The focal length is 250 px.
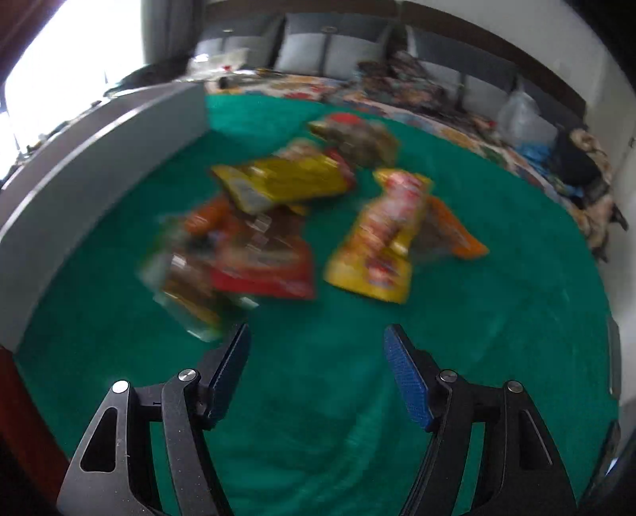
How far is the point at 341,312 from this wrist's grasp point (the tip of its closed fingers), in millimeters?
57

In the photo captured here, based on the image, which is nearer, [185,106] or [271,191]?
[271,191]

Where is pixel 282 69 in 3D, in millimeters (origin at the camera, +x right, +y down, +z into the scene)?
(-172, -1064, 1030)

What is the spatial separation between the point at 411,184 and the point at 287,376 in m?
0.202

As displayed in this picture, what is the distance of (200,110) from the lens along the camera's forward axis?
351 mm

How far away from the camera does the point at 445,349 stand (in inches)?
6.53

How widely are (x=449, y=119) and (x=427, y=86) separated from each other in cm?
16.1

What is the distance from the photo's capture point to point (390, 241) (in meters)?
0.197

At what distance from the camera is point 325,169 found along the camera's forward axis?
0.231 metres

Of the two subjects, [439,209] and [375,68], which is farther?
[375,68]

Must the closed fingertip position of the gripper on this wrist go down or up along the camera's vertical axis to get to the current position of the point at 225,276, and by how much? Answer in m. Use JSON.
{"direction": "up", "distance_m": 0.026}

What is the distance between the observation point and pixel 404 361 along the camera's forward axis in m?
0.086

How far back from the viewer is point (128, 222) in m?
0.225

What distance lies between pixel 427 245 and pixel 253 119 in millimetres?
384

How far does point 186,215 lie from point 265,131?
0.725 ft

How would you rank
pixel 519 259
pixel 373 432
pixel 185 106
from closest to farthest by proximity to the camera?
pixel 373 432
pixel 519 259
pixel 185 106

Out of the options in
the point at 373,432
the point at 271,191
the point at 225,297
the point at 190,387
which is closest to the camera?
the point at 190,387

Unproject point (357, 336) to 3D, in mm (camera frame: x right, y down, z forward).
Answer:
(32, 54, 171)

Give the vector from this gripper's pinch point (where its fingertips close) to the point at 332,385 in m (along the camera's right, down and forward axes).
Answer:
(0.011, 0.045, 0.019)

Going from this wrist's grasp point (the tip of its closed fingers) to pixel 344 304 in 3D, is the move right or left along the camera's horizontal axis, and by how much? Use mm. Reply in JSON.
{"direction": "right", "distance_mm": 22}

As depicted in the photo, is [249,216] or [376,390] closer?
[376,390]

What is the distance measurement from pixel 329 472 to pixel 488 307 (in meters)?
0.198

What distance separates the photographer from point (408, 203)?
20.9 cm

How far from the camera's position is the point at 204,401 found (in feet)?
0.207

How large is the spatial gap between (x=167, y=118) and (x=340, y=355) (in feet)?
1.354

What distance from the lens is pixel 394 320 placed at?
0.181 m

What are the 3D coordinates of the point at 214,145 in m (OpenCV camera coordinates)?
(-0.157, -0.185, 0.331)
